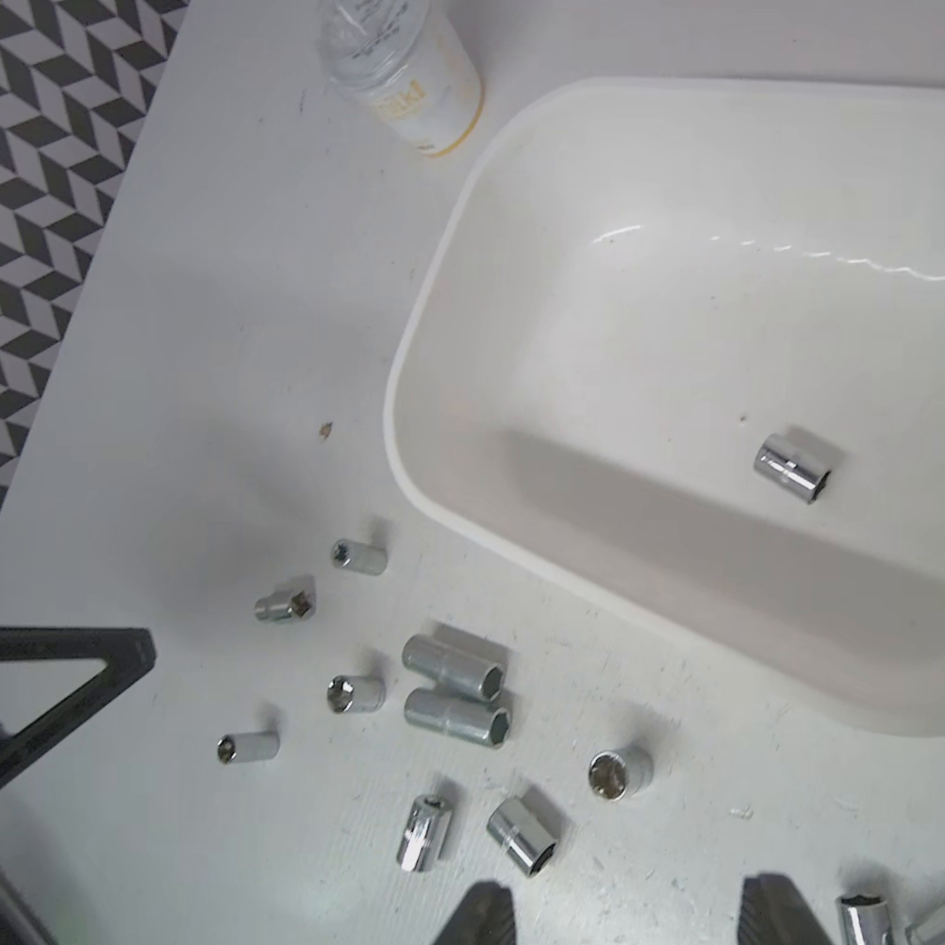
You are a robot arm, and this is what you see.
Q: Given the fingertips' 500 mm straight-line range, does the small socket at pixel (360, 558) lie out of range? True or false?
A: False.
Q: Tell me if the fingertips are on the left or right side of the short socket at pixel (429, 818) as seen in the image.
A: Right.
Q: Image question: is the short socket at pixel (429, 818) up or down from the small socket at pixel (360, 558)?
A: Down.
Q: If we drive the gripper forward 74 mm, do the fingertips go past the point where they'd be even with the short socket at pixel (429, 818)? True or false?
A: False.
